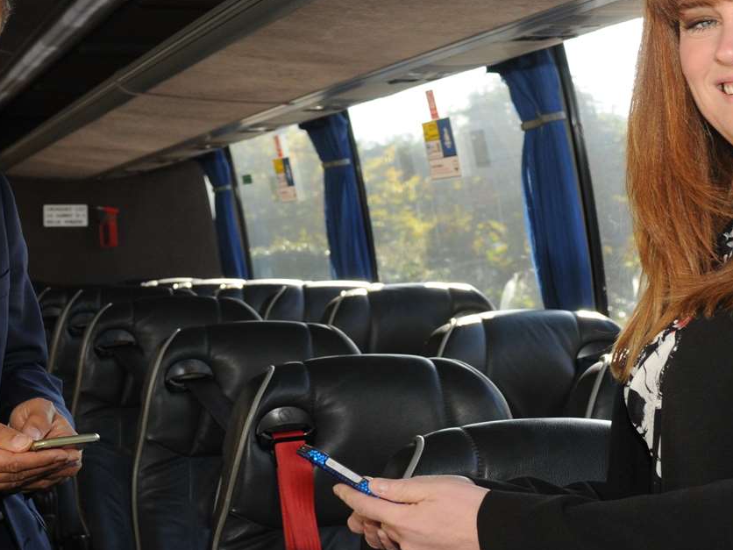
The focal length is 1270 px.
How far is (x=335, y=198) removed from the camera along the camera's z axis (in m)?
12.3

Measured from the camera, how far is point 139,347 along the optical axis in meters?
5.80

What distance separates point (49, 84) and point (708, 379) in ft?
47.7

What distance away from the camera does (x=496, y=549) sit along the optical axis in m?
1.46

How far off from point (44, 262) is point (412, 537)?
55.2 ft

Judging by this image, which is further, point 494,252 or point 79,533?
point 494,252

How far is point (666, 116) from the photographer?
69.0 inches

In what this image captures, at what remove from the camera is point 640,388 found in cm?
166

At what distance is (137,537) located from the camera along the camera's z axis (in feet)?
13.8

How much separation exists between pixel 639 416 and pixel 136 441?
115 inches

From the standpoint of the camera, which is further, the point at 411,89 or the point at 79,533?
the point at 411,89

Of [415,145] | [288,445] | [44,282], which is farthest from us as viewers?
[44,282]

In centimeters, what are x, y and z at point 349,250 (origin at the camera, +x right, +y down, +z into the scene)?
(-17, -24, 1220)

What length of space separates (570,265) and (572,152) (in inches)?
29.0

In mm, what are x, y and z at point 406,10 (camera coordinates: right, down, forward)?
(192, -1296, 6258)

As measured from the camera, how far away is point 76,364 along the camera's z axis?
748 centimetres

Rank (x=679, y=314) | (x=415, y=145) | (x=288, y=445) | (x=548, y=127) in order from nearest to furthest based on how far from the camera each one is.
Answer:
(x=679, y=314) < (x=288, y=445) < (x=548, y=127) < (x=415, y=145)

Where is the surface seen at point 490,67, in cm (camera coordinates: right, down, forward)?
(82, -138, 856)

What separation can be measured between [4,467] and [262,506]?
1664 millimetres

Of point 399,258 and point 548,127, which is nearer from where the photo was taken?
point 548,127

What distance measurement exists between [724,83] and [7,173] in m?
16.3

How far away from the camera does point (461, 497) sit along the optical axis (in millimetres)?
1526

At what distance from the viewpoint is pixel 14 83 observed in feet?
42.4
